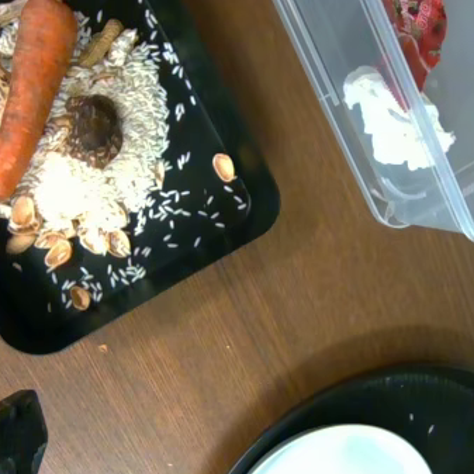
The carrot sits 26.1 cm from the gripper's fingertips.
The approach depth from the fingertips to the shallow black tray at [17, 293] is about 17.9 cm.
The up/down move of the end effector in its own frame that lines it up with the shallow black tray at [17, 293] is 8.0 cm down.
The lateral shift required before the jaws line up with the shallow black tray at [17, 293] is 16.2 cm left.
